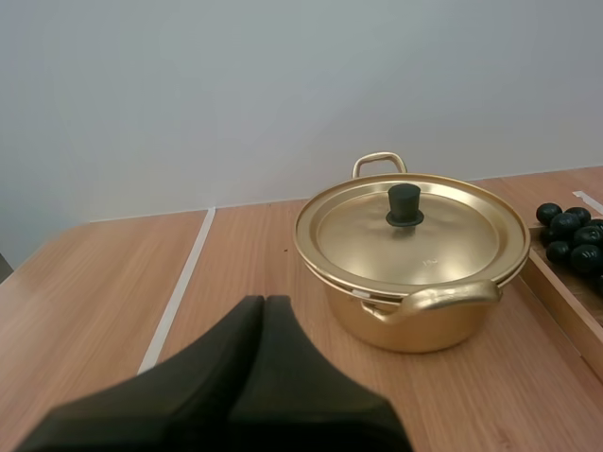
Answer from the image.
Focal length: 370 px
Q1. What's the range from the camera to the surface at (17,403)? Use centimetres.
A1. About 27.3 centimeters.

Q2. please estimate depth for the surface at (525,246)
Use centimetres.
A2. The camera is 24.0 centimeters from the surface at (525,246).

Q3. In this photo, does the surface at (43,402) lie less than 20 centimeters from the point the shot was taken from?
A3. no

